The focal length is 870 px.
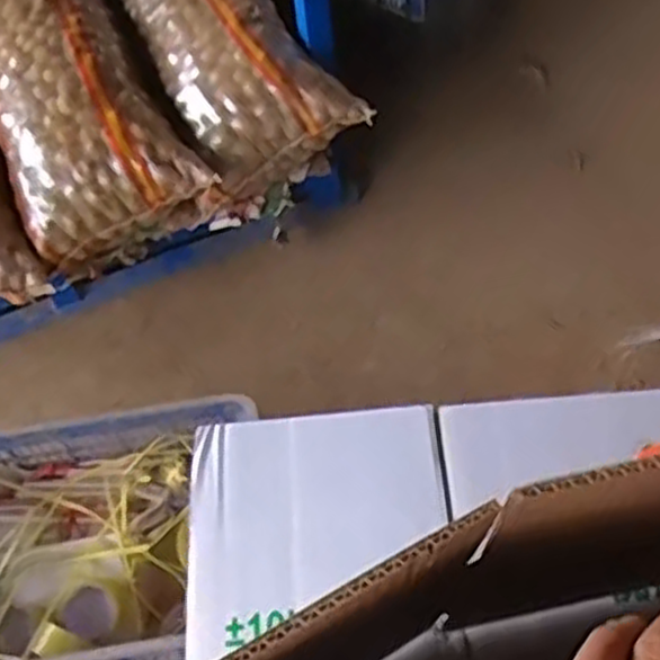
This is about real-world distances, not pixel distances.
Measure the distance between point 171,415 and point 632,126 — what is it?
125.5 cm

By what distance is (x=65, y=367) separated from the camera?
1.73m

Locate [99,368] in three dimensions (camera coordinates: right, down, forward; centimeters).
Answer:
(-44.6, 7.5, 170.6)

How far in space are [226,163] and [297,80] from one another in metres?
0.20

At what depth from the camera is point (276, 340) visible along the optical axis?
1.74 meters

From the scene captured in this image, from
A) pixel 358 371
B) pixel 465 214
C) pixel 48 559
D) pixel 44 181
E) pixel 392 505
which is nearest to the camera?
pixel 392 505

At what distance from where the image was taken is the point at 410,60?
6.742 ft

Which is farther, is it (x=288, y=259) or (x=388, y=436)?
(x=288, y=259)

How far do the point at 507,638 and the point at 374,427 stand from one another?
222 millimetres

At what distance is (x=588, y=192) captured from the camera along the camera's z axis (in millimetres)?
1948

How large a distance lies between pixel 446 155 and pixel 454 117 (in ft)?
0.36

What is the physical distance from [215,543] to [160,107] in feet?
3.48

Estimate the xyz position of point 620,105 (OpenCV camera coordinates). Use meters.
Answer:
(0.659, -0.511, 1.946)

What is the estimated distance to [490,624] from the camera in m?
0.73

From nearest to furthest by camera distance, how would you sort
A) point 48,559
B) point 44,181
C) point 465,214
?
point 48,559, point 44,181, point 465,214

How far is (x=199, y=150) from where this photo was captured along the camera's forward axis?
1620mm

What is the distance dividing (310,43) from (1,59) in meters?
0.59

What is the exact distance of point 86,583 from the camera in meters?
1.31

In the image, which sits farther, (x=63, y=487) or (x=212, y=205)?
(x=212, y=205)

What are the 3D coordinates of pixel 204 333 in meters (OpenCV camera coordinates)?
(-0.250, 0.008, 1.748)

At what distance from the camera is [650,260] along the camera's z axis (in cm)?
192.6

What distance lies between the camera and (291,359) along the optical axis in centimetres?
172.2
